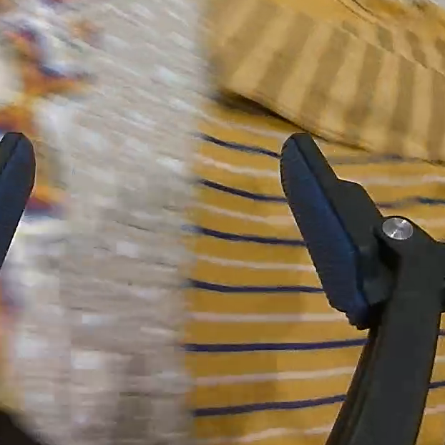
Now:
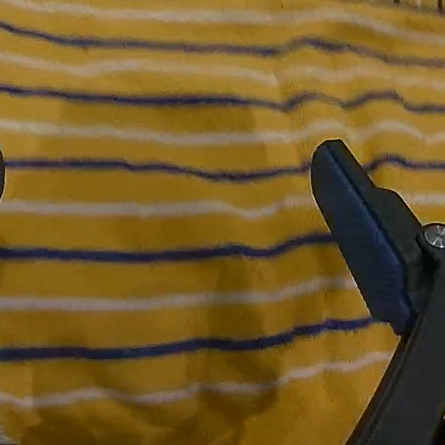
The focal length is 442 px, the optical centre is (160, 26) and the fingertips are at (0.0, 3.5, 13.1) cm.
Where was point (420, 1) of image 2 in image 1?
out of view
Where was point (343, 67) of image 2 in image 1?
[440, 217]
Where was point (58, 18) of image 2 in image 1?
[252, 179]
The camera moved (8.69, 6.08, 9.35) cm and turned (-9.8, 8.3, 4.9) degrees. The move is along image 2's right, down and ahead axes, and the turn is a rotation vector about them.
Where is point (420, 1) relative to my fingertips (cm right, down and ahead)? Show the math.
In image 1: out of view, so can't triangulate
Depth by eye ≈ 28.2 cm
Right of the camera ≈ 19.0 cm
Down from the camera ≈ -1.8 cm
Offset = (right, down, depth) - fingertips = (19.0, -1.8, 28.2) - (0.0, 3.5, 13.1) = (19.0, -5.3, 15.1) cm
Between the fingers? no
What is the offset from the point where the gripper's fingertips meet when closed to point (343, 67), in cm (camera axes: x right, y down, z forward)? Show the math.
In image 1: (440, 217)
Lens distortion: too large to triangulate
Depth by eye ≈ 24.3 cm
Right of the camera ≈ 10.8 cm
Down from the camera ≈ 2.4 cm
Offset = (right, down, depth) - fingertips = (10.8, 2.4, 24.3) - (0.0, 3.5, 13.1) = (10.8, -1.1, 11.2) cm
Between the fingers? no
